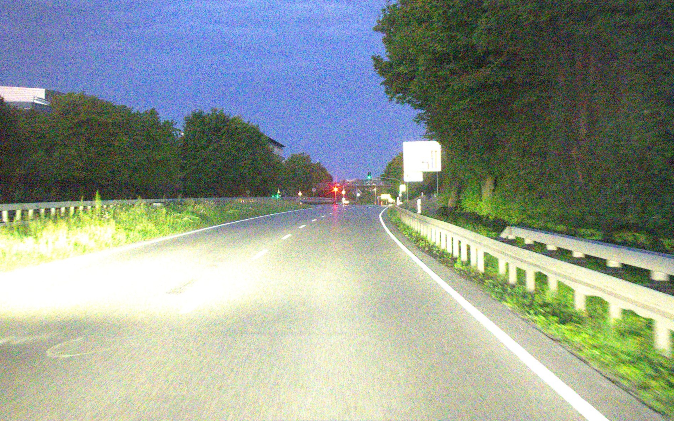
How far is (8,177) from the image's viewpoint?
7588cm

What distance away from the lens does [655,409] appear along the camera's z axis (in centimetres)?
853

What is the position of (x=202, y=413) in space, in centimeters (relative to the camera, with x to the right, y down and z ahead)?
(-90, 139, 811)

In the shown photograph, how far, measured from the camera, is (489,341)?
39.9ft

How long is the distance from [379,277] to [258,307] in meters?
5.68

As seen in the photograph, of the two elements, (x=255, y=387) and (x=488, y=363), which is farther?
(x=488, y=363)

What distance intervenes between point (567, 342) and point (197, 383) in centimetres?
470

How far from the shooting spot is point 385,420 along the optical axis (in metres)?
7.87

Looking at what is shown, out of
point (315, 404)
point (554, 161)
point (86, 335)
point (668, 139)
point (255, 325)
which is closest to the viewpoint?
point (315, 404)

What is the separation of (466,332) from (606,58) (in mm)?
14262

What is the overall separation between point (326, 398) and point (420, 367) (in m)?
1.73

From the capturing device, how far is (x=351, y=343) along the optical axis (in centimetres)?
1182

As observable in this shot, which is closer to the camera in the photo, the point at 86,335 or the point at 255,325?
the point at 86,335

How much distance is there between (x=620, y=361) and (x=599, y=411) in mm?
2546

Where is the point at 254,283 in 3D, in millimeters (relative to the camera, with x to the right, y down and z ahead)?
(-1285, 1231, 19209)

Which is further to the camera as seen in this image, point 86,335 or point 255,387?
point 86,335

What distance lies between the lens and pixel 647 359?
11128 mm

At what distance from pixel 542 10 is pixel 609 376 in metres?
11.9

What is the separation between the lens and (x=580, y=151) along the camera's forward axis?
2601cm

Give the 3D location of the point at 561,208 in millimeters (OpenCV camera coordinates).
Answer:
(5291, 51, 28110)

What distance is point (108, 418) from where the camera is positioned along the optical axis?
792 centimetres

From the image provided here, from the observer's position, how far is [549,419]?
794cm

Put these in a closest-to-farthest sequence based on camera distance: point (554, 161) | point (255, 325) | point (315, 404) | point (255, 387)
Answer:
point (315, 404)
point (255, 387)
point (255, 325)
point (554, 161)
